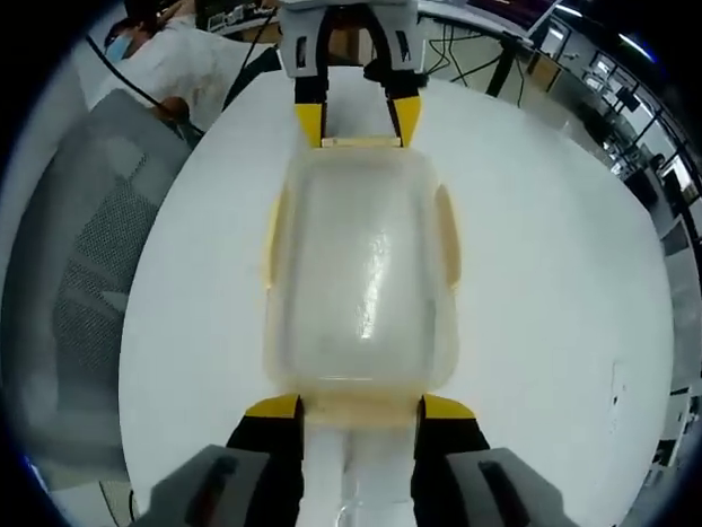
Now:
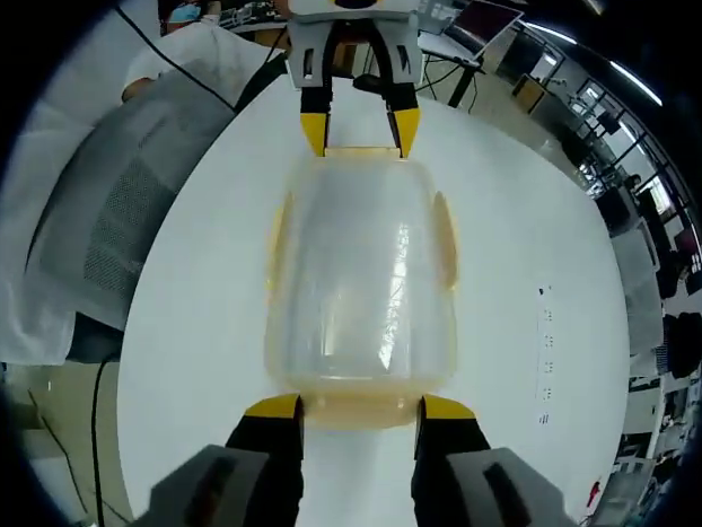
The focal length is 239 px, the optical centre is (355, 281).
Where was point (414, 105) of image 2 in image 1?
moved
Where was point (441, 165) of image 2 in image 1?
[526, 225]
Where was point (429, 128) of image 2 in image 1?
[493, 145]
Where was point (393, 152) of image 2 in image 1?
moved
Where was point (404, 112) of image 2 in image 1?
moved
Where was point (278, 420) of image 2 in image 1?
on the gripper
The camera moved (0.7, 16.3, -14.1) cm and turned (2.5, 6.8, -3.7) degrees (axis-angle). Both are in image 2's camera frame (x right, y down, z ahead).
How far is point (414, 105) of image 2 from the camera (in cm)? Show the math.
Match in image 1: it moved, so can't triangulate
Depth ≈ 14.3 cm
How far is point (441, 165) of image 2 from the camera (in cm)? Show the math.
Match in image 1: (526, 225)
Lens distortion: too large to triangulate
Depth ≈ 35.9 cm
